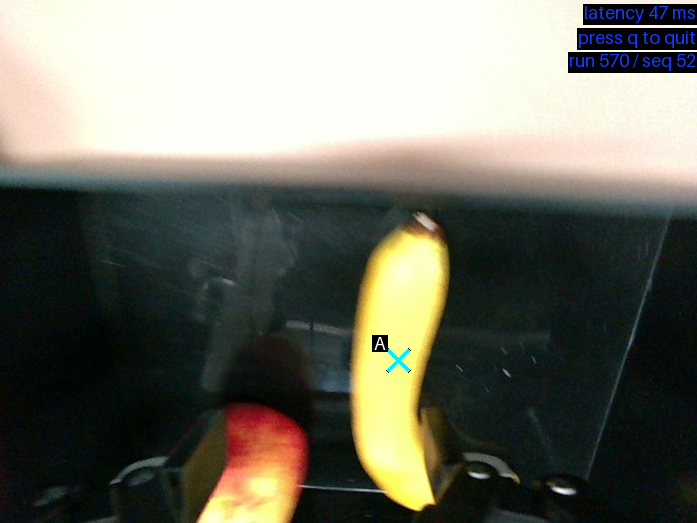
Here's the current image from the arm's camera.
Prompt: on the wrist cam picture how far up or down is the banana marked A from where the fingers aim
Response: Viewed through the wrist-mounted camera, the banana marked A is displaced vertically from the gripper's boresight by 0.014 metres up.

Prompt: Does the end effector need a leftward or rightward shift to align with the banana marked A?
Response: To reach the banana marked A, the hand has to go right.

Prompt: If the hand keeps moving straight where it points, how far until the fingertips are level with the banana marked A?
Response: Along where the gripper points, the separation between its tips and the banana marked A is 0.041 metres.

